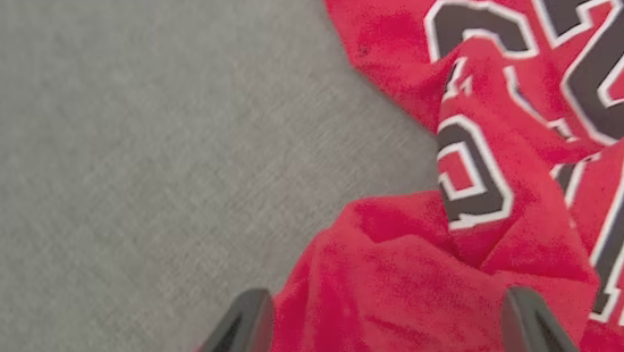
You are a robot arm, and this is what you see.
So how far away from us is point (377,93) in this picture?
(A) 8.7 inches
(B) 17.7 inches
(A) 8.7 inches
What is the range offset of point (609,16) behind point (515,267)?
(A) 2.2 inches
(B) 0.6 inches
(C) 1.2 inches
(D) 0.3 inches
(A) 2.2 inches
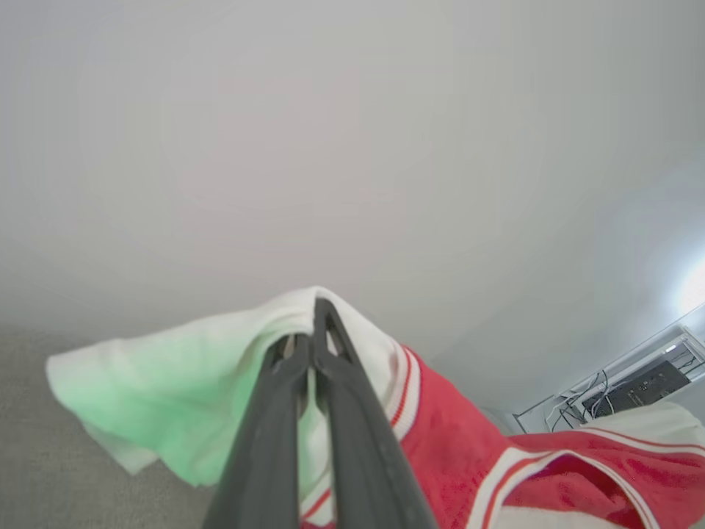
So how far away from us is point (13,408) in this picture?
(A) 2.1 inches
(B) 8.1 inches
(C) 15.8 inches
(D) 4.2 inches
(B) 8.1 inches
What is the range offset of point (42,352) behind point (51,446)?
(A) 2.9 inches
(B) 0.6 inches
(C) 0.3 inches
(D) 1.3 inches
(D) 1.3 inches
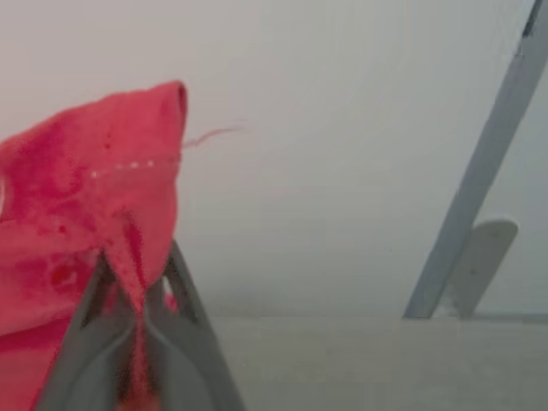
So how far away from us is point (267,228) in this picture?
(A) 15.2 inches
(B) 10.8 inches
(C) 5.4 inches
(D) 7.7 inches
(A) 15.2 inches
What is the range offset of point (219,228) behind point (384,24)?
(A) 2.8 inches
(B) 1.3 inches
(A) 2.8 inches
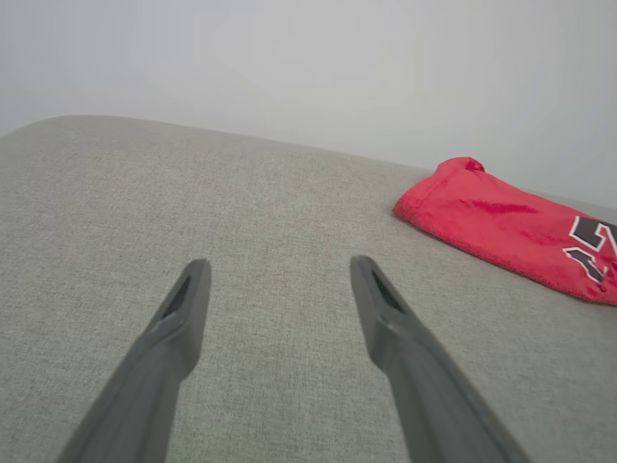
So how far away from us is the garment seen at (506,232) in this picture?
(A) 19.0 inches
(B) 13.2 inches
(B) 13.2 inches
